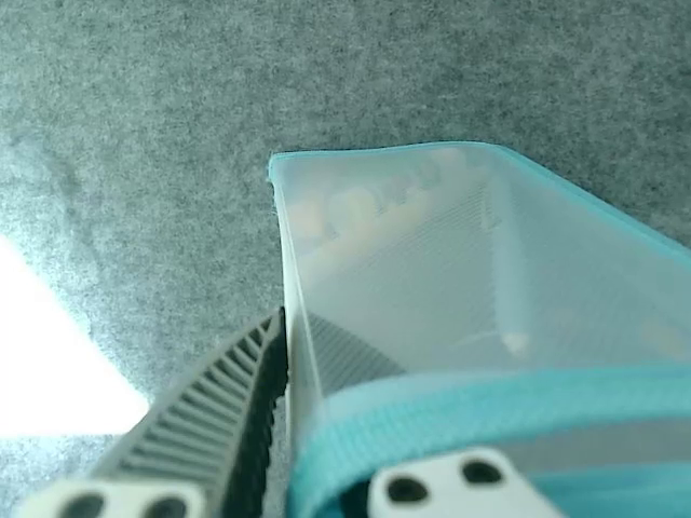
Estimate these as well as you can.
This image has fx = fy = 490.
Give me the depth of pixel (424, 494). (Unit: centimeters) 7.1 centimeters
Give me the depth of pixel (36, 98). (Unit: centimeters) 26.5 centimeters
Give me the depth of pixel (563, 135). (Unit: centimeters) 25.2 centimeters
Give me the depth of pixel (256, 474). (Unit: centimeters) 9.4 centimeters
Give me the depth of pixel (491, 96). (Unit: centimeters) 25.4 centimeters
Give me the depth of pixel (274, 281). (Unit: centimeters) 25.9 centimeters
